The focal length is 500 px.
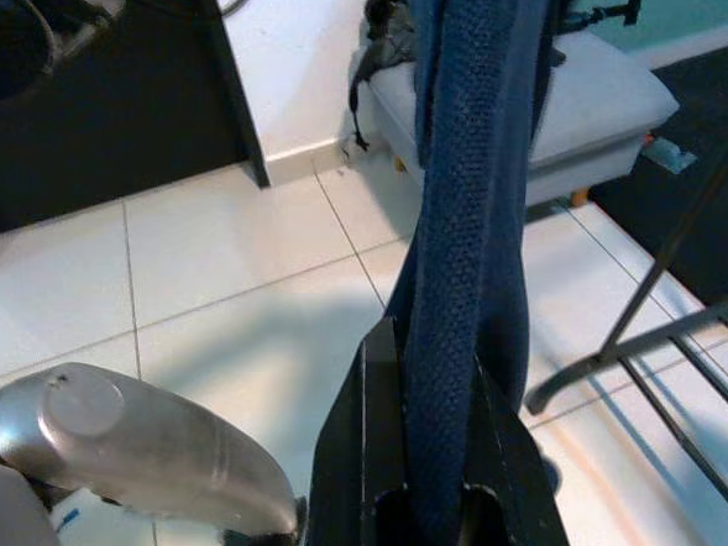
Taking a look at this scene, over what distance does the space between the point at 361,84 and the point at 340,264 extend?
45.2cm

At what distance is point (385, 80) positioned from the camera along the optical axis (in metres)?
1.10

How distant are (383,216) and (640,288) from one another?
0.78 m

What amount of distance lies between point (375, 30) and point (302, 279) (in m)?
0.61

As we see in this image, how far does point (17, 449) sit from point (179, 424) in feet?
0.36

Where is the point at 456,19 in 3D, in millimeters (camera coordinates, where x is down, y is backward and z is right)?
(-33, -65, 12)

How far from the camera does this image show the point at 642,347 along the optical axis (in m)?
0.94

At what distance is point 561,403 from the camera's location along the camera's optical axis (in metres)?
0.96

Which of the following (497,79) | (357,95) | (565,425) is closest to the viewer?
(497,79)

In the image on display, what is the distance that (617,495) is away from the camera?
84.9 cm

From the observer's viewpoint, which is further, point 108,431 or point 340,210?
point 340,210

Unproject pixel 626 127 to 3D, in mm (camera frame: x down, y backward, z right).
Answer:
(-276, -936, 497)

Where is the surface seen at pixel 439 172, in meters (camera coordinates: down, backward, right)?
(-0.013, -0.066, 0.010)

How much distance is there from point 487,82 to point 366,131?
4.585 feet

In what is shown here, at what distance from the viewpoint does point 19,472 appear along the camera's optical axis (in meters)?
0.32

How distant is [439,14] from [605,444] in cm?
100.7

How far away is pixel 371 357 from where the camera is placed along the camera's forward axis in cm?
7.8

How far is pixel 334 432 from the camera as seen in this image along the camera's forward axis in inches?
2.69

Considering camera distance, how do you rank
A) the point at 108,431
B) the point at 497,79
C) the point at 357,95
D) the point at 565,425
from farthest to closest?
the point at 357,95 > the point at 565,425 > the point at 108,431 > the point at 497,79

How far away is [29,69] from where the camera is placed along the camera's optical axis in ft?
0.82

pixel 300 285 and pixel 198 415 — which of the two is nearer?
pixel 198 415

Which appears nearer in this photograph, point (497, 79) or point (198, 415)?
point (497, 79)

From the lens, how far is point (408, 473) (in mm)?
65
